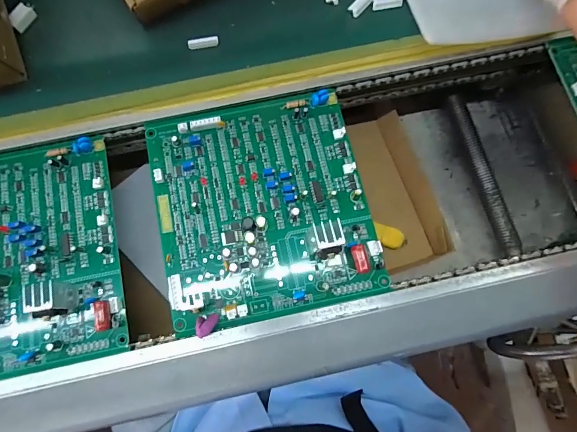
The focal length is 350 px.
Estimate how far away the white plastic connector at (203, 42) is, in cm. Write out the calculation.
Opposite edges: (187, 45), (218, 40)
Physical size ≈ 2.9 cm
Size in the image = √((218 - 187)² + (45 - 40)²) = 31 px
Distance = focal length × physical size / size in the image = 350 × 2.9 / 31 = 32.7 cm
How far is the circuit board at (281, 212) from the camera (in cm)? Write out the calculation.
Opposite edges: (160, 244), (368, 203)
Physical size ≈ 17.5 cm
Size in the image = √((368 - 160)² + (244 - 203)²) = 212 px
Distance = focal length × physical size / size in the image = 350 × 17.5 / 212 = 28.9 cm
